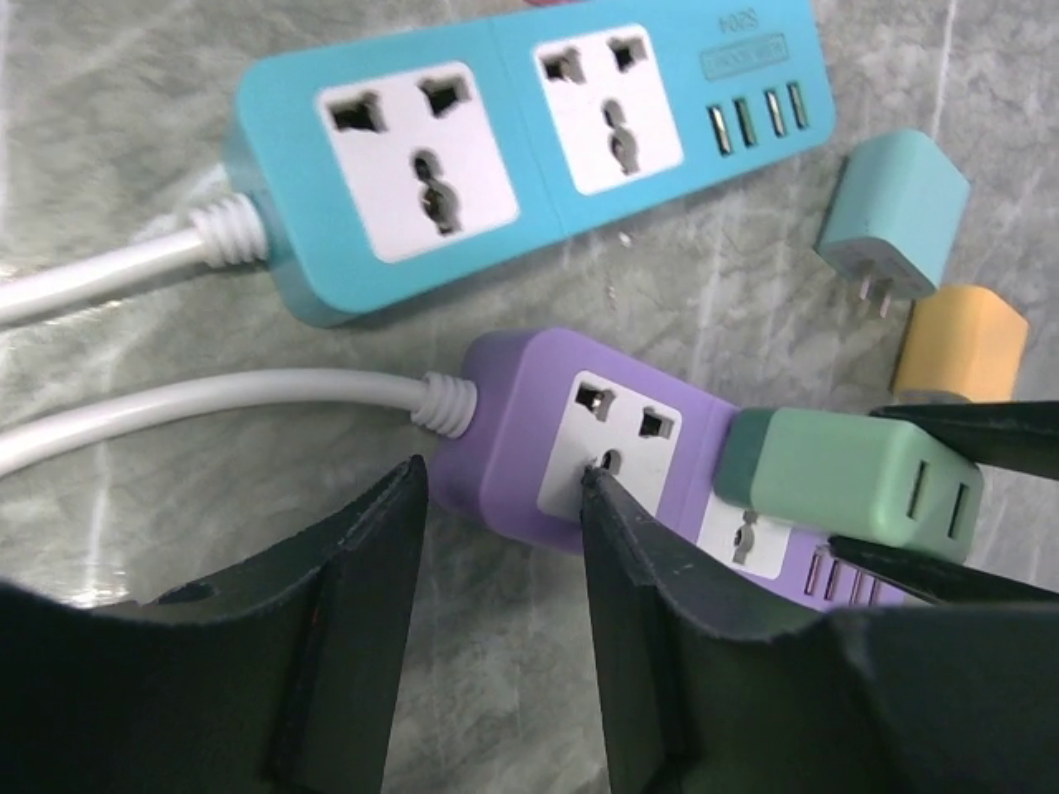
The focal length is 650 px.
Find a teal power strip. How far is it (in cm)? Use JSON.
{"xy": [406, 161], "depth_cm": 12.7}
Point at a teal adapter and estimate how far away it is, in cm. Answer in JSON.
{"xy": [866, 478], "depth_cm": 12.9}
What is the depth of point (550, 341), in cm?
14.1
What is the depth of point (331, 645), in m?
0.081
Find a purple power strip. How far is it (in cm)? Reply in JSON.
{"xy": [487, 472], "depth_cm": 13.6}
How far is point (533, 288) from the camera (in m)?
0.176
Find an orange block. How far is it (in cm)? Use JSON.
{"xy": [962, 354], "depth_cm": 23.2}
